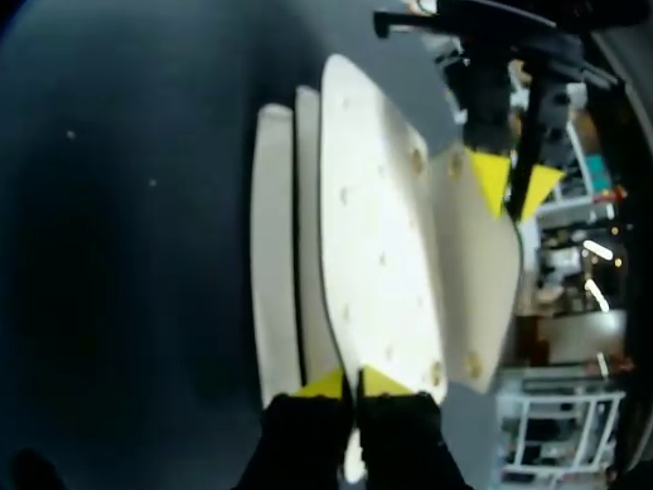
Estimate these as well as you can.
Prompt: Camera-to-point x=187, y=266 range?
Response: 111 millimeters.

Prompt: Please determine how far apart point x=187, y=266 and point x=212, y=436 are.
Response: 82 millimeters

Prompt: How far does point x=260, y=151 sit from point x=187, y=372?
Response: approx 123 millimeters

